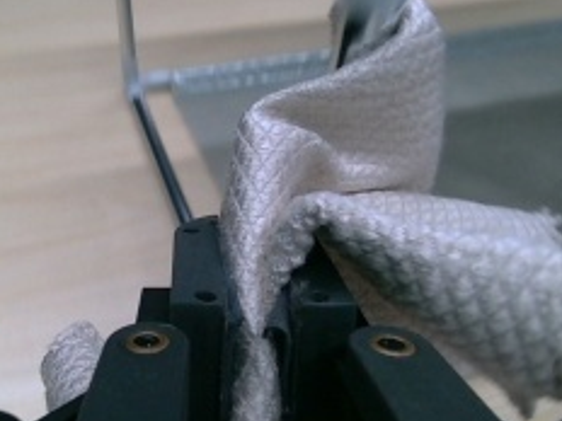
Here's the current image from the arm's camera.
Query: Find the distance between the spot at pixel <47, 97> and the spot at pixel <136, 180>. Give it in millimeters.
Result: 113 mm
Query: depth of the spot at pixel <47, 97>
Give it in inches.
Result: 13.8 in
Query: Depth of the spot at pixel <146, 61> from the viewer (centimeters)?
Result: 40.1 cm
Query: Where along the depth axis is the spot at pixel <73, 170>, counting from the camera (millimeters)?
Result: 299 mm
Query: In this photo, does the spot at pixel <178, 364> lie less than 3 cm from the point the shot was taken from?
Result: no
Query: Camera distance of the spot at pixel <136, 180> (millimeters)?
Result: 299 mm
